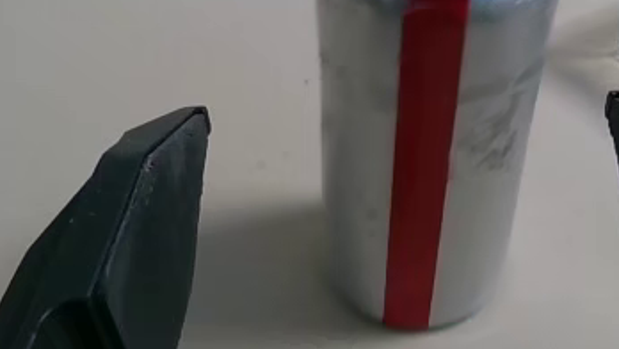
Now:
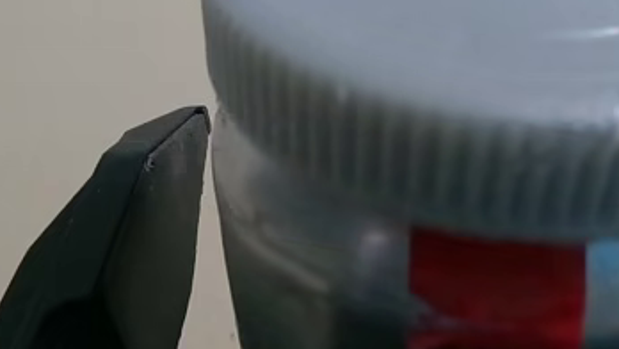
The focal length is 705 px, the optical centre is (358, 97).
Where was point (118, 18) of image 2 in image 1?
out of view
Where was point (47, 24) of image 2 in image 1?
out of view
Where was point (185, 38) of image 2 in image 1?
out of view
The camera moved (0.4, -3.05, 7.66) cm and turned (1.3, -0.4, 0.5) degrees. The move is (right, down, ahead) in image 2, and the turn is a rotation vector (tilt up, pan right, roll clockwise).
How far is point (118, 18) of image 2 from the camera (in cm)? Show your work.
Match in image 1: out of view, so can't triangulate
Depth by eye ≈ 26.6 cm
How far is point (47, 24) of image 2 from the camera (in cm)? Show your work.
Match in image 1: out of view, so can't triangulate
Depth by eye ≈ 26.2 cm
